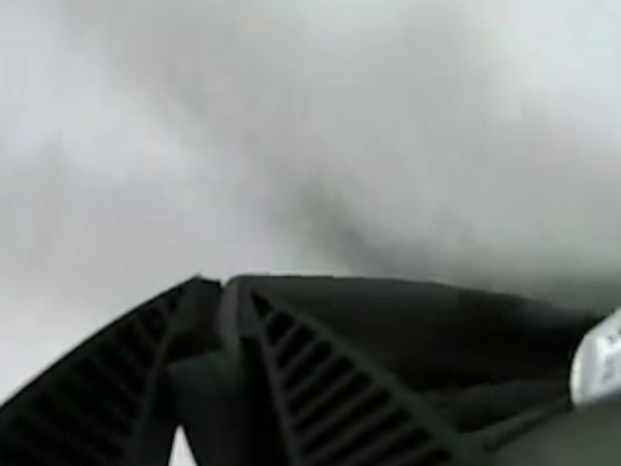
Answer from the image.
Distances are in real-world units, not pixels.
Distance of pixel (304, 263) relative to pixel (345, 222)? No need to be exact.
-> 12 mm
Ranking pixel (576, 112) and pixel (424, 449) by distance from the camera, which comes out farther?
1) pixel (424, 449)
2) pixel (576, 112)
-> 2
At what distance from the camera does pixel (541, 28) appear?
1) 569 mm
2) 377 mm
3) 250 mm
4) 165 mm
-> 4
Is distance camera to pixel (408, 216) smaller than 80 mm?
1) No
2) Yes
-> 1
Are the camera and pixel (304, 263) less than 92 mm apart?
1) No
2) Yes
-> 1
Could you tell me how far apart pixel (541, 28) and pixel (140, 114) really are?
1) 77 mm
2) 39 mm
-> 1
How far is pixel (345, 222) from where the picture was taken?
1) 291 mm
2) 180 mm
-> 2
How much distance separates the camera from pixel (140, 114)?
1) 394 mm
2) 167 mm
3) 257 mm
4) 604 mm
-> 2
